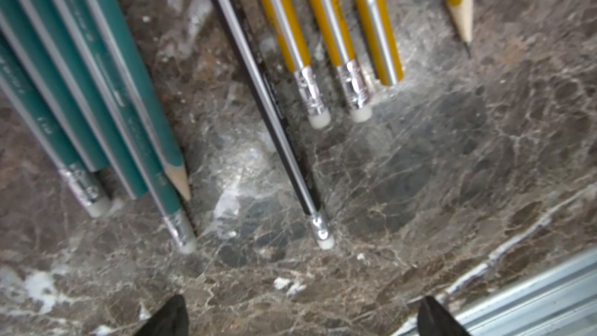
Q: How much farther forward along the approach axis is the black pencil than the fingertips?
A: 0.9 inches along the approach axis.
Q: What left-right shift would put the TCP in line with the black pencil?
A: About 0.4 inches left.
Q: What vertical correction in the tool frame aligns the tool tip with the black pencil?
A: Estimate: 2.3 inches up.
